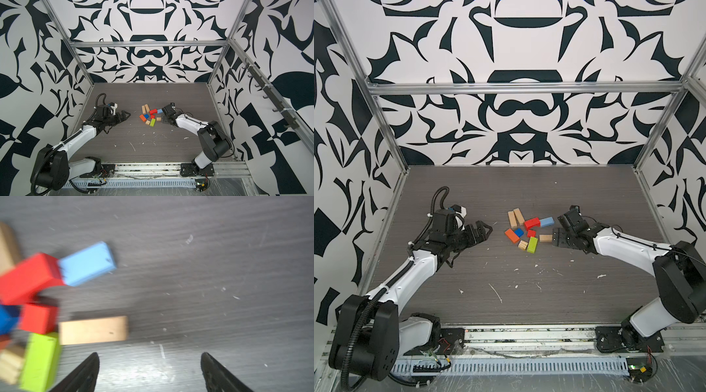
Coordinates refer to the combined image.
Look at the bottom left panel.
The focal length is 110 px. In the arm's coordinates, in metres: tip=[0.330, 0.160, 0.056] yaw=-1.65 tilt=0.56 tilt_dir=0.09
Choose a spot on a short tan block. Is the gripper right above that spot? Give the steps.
Short tan block: pixel (93, 330)
Where the gripper would land: (154, 341)
Error right in the image ≈ -0.066 m
Error up in the image ≈ 0.015 m
Image right, in the arm's axes = (cos(yaw), sin(yaw)) = (cos(-1.65), sin(-1.65)) = (-0.079, -0.997)
Image up, in the arm's axes = (-sin(yaw), cos(yaw)) = (0.997, -0.079)
Move = error right · image right + error up · image up = -0.066 · (-0.079, -0.997) + 0.015 · (0.997, -0.079) = (0.020, 0.065) m
Target = tip + move = (0.330, 0.160) + (0.020, 0.065) = (0.350, 0.225) m
Length of the move = √(0.020² + 0.065²) = 0.068 m
Lined up (within 0.02 m)? 0.068 ≥ 0.02, so no
